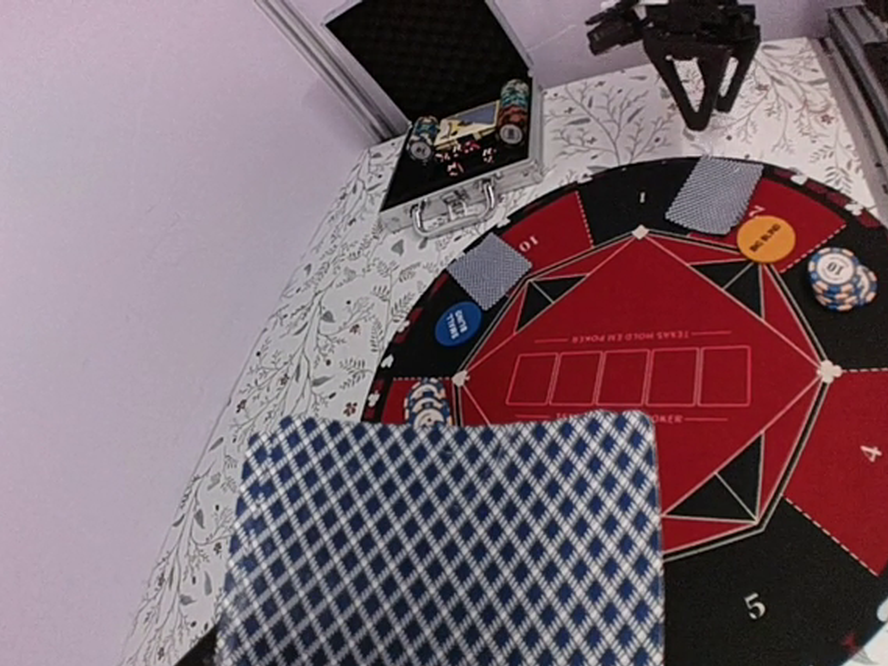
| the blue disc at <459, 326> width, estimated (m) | 0.049 |
